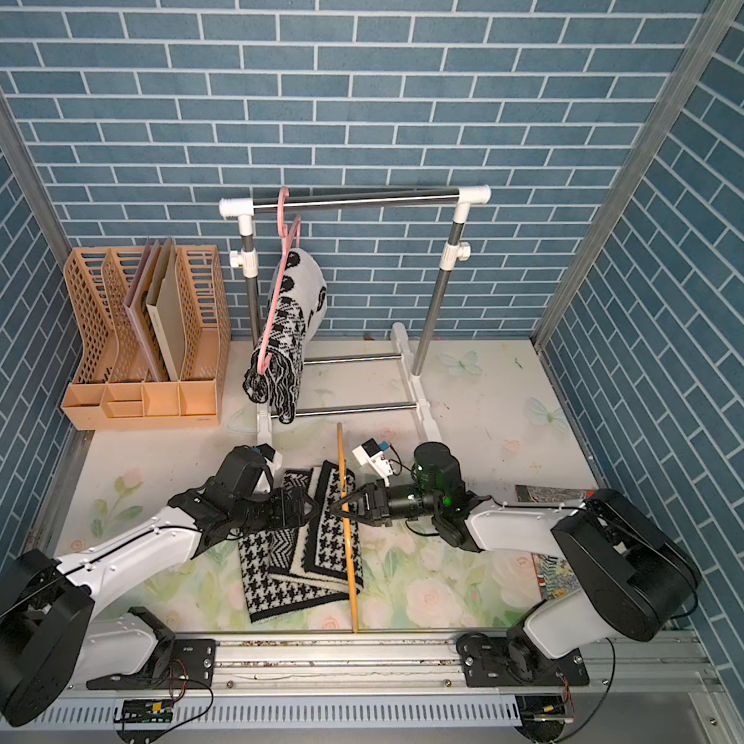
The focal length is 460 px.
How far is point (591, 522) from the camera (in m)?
0.52
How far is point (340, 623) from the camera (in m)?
0.79
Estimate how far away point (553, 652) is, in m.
0.62
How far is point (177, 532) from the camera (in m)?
0.57
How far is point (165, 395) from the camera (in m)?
1.03
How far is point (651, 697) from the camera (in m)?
0.74
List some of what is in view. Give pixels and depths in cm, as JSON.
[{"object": "purple folder", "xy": [144, 323], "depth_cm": 91.9}, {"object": "aluminium base rail", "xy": [635, 692], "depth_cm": 74.4}, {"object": "beige folder", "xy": [165, 312], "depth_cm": 89.4}]
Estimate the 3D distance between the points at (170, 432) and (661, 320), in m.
1.02
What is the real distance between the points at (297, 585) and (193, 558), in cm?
27.8
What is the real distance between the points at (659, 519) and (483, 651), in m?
0.42
